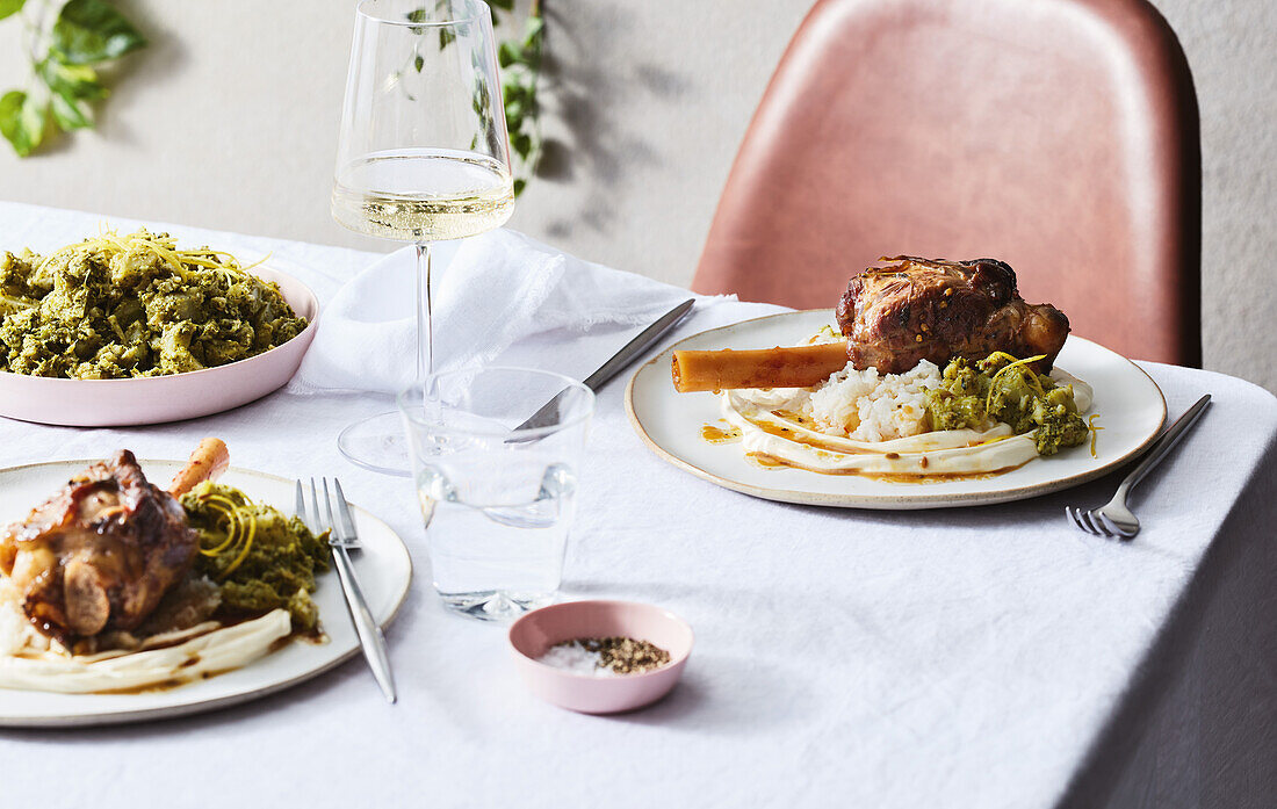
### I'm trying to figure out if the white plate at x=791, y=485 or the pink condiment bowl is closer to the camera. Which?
the pink condiment bowl

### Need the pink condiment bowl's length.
7.2 cm

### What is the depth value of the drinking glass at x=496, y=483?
83.4 cm

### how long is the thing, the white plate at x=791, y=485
26.8 cm

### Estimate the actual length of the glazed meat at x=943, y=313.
12.1 cm

